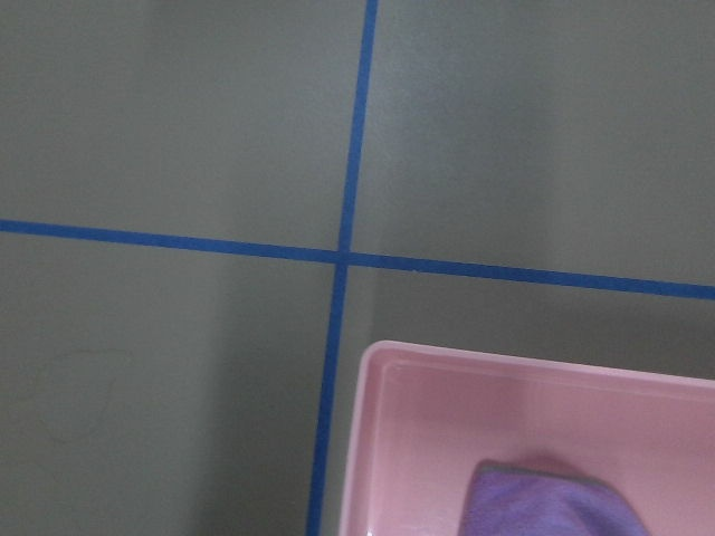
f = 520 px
The camera is separated from point x=275, y=57 by 45.2 cm.
Along the camera's viewing axis, point x=659, y=189 is 40.4 cm out.
The vector from point x=448, y=179 to point x=659, y=189 has a length of 16.4 cm.
Point x=649, y=468 appears at a camera distance of 36.2 cm.
Measured from the camera, point x=492, y=304 is 39.7 cm away.
Between point x=275, y=57 and point x=484, y=218, the distance is 22.9 cm.
The distance between the lens and point x=531, y=340 is 39.0 cm.
